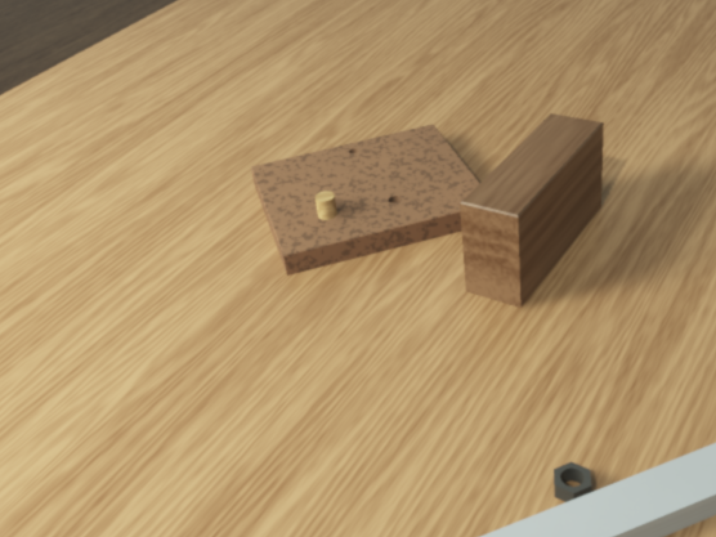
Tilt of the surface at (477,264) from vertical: 0°
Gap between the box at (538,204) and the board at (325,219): 15 mm
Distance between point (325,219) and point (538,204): 122 mm
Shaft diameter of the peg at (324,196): 10 mm
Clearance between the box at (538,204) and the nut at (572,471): 100 mm
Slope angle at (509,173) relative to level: 0°
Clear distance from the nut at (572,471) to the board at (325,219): 169 mm
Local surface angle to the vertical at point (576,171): 0°
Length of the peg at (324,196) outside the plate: 11 mm
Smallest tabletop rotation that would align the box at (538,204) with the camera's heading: 39°
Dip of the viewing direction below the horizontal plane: 35°
